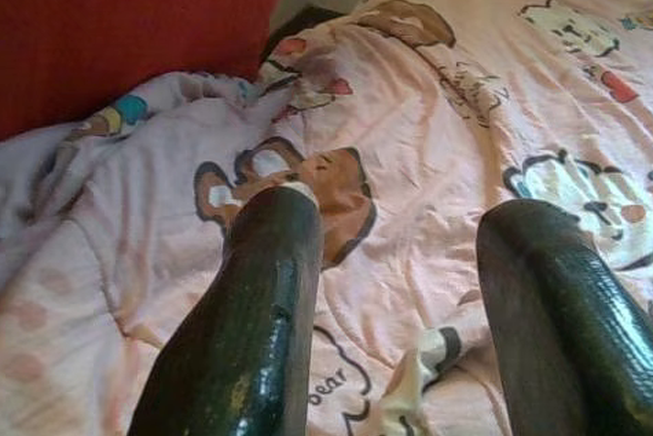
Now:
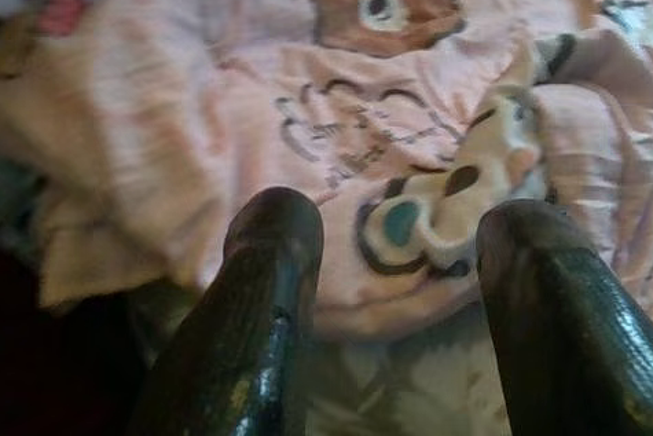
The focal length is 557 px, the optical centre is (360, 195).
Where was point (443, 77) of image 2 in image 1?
[352, 298]
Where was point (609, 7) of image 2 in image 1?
[512, 177]
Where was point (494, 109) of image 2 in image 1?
[386, 433]
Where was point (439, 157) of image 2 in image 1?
[346, 417]
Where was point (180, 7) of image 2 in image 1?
[79, 303]
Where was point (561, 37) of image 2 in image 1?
[449, 340]
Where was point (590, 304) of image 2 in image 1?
on the gripper
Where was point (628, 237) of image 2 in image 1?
out of view
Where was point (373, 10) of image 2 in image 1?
hidden
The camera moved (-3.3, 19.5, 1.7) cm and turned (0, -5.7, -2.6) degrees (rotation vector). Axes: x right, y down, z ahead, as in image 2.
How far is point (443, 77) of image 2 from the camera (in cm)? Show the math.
Match in image 1: (352, 298)
Lens distortion: small
Without the rotation = (352, 298) rotated by (0, 5.7, 2.6) degrees = (403, 299)
Parallax in y = 299 - 77 = 222 px
Pixels from centre = 299 - 195 = 104 px
Depth = (focal length · move down - pixels from centre · move ahead) / parallax = (557 · 19.5 - 104 · 1.7) / 222 = (10861.5 - 176.8) / 222 = 10684.7 / 222 = 48.1 cm
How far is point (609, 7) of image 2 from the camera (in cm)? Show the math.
Match in image 1: (512, 177)
Lens distortion: small
Without the rotation = (512, 177) rotated by (0, 5.7, 2.6) degrees = (574, 185)
Parallax in y = 185 - 7 = 178 px
Pixels from centre = 185 - 195 = -10 px
Depth = (focal length · move down - pixels from centre · move ahead) / parallax = (557 · 19.5 - (-10) · 1.7) / 178 = (10861.5 - (-17)) / 178 = 10878.5 / 178 = 61.1 cm
